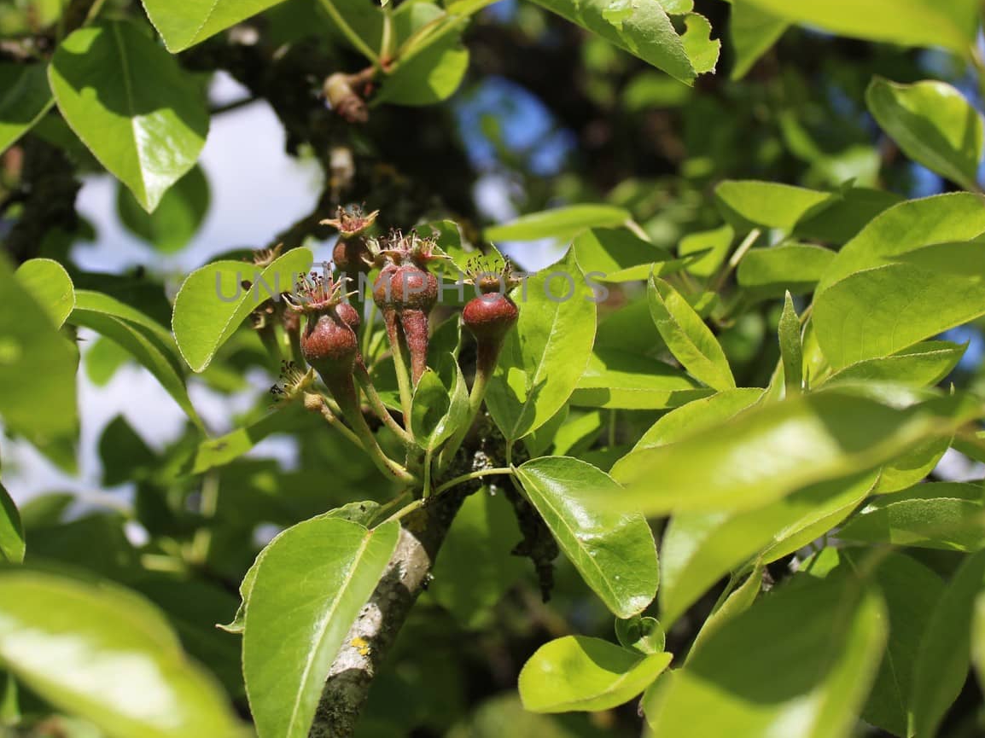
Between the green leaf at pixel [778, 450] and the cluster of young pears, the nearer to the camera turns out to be the green leaf.
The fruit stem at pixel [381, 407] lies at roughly 29.0 centimetres from the camera.
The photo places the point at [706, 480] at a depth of 20.5 centimetres.
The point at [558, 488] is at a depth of 27.9 centimetres.
